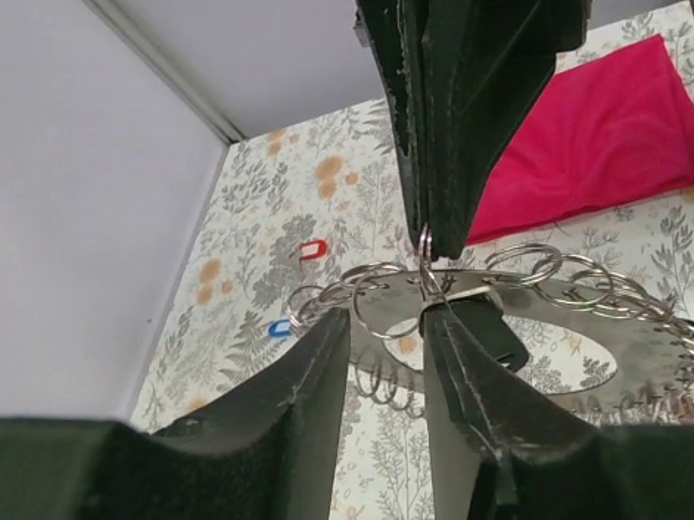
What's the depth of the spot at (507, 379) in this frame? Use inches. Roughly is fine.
Around 4 inches
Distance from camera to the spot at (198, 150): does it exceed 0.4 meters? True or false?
True
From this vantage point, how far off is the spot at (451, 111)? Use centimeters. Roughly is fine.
Around 14 centimeters
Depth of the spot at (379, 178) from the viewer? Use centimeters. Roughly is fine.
Around 74 centimeters
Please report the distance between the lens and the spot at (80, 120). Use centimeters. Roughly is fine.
Around 79 centimeters
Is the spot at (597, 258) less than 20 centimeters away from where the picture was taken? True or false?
False
